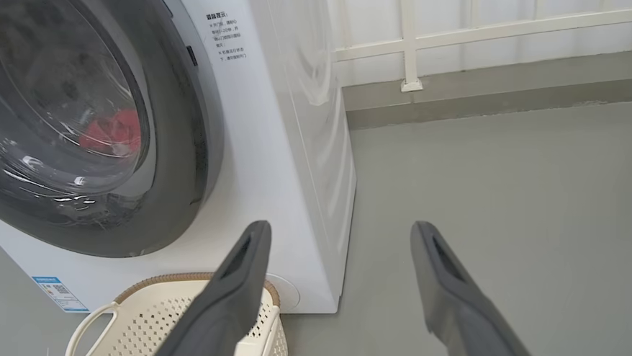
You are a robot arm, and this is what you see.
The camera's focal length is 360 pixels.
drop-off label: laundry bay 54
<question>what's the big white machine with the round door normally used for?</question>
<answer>washing clothes</answer>
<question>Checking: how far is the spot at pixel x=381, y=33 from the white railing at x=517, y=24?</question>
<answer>About 0.47 m</answer>
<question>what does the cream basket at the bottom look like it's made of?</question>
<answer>plastic</answer>
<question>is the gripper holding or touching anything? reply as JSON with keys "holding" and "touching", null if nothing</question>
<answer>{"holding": null, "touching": null}</answer>
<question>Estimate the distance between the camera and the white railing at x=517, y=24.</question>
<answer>About 1.21 m</answer>
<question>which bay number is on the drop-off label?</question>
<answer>bay 54</answer>
